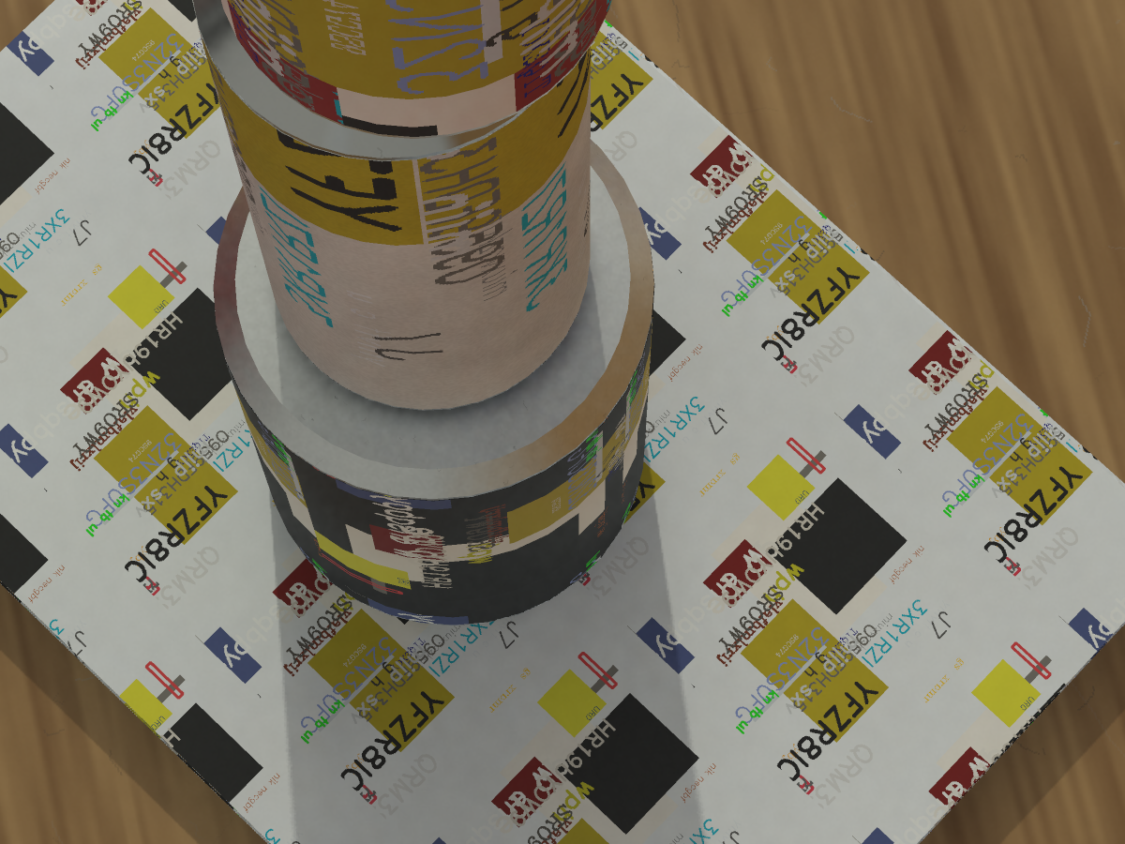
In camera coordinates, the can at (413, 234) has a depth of 51.1 centimetres.
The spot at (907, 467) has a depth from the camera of 71.6 centimetres.
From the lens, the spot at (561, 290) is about 57.6 centimetres away.
